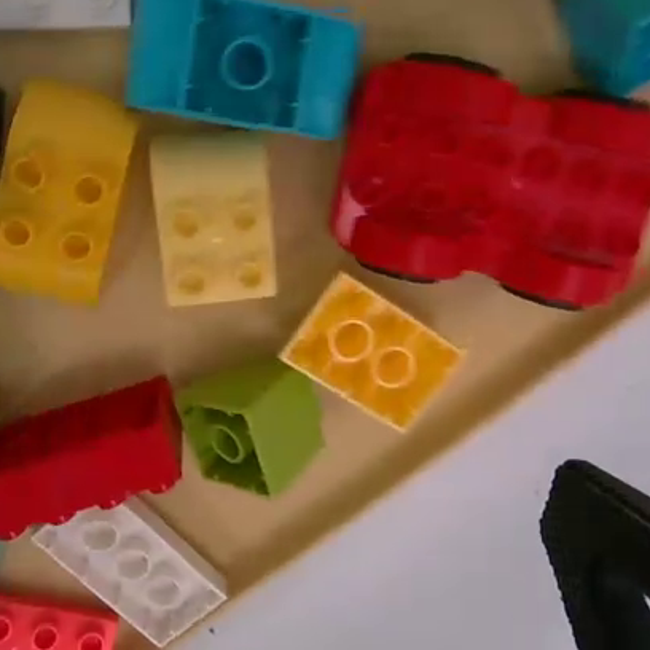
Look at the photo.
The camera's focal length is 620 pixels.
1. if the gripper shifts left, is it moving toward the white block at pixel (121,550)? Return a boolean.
true
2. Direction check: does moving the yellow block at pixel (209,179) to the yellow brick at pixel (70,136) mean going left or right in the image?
left
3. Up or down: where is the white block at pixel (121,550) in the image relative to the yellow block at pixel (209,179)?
down
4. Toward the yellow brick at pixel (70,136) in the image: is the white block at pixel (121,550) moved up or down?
up
